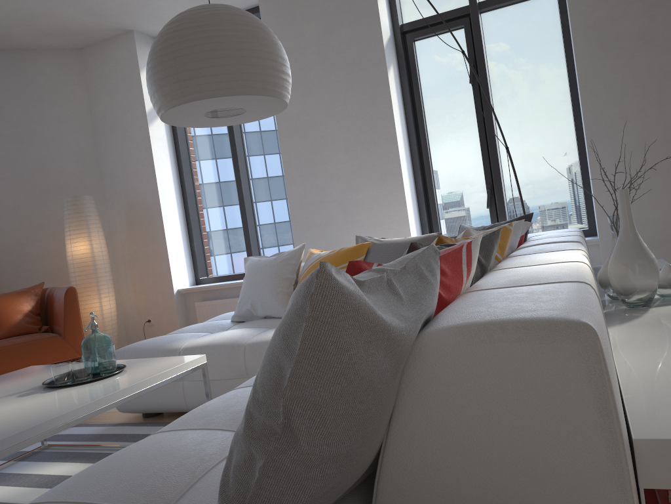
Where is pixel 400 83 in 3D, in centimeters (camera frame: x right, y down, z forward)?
(52, -137, 472)

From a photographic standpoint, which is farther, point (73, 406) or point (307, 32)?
point (307, 32)

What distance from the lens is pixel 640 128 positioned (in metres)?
3.81

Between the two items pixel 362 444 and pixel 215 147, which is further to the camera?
pixel 215 147

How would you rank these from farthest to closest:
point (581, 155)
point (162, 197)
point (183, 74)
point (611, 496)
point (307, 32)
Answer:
point (162, 197)
point (307, 32)
point (581, 155)
point (183, 74)
point (611, 496)

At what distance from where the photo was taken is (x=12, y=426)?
1793mm

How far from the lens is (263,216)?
5.47 metres

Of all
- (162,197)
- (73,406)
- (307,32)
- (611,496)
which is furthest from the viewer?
(162,197)

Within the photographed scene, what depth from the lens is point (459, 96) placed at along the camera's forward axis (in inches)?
185

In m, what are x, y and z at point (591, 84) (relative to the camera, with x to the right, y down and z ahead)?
(1.72, -1.12, 3.90)

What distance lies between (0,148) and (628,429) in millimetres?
5673

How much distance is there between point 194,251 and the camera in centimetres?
564

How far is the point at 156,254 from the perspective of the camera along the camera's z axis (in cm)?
540

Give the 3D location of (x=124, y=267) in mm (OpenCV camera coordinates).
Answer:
(-2022, 147, 5560)

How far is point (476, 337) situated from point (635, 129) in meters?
3.57

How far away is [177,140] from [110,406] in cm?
398

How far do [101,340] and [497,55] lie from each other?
11.9 feet

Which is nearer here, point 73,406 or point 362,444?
point 362,444

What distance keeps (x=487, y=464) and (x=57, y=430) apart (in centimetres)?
150

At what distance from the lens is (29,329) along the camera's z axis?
442 cm

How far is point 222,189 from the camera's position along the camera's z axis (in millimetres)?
5613

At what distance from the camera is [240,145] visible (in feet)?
17.8

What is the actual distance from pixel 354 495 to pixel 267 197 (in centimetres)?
453
